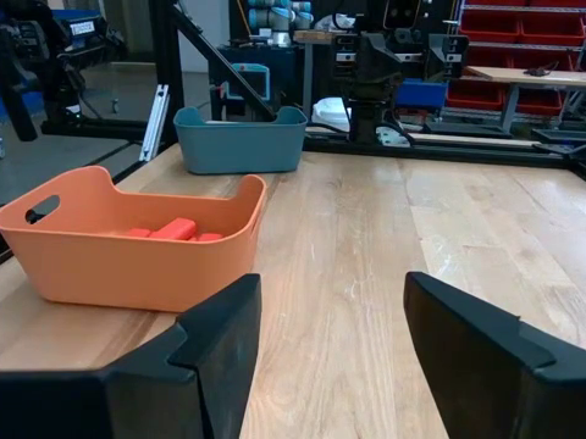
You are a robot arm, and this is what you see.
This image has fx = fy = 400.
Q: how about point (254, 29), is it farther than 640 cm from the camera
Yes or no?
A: No
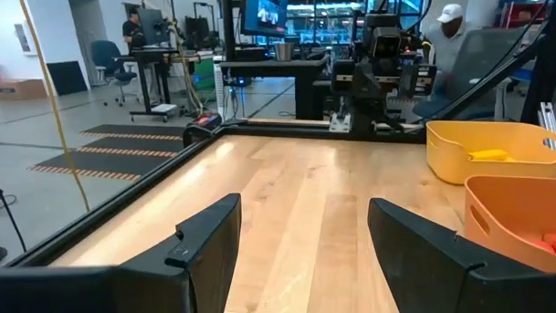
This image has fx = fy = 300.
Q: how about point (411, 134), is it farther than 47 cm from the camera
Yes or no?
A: Yes
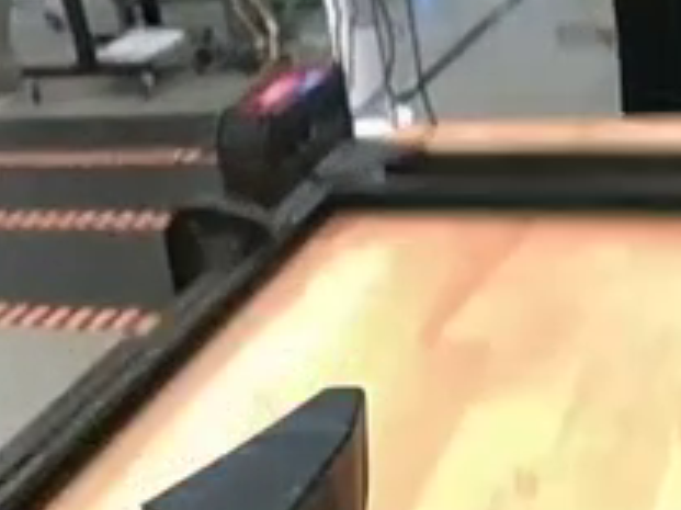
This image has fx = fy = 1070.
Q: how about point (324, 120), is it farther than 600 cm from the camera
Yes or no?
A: No
